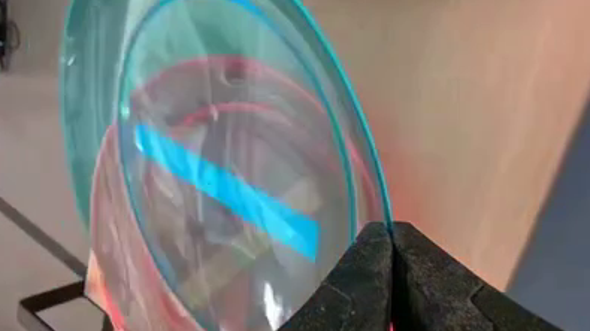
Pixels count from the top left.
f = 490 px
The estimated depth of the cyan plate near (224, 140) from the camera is 182 mm.
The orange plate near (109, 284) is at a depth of 225 mm.
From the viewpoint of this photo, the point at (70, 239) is 2050 mm away.
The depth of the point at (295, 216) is 171 mm.
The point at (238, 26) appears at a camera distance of 171 mm.
